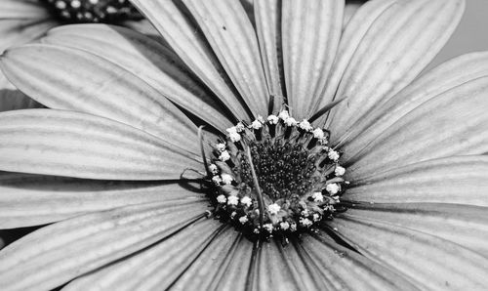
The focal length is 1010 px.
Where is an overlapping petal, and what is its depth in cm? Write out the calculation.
Position in the image: (145, 65)
Opposite edges: (61, 26), (231, 124)
Size in pixels = sqrt((231 - 61)**2 + (124 - 26)**2) = 196 px
True size ~ 2.0 cm
Depth = focal length * true size / size in pixels = 1010 * 2.0 / 196 = 10.3 cm
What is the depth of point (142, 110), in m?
0.098
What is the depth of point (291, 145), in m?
0.108
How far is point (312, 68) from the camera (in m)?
0.106
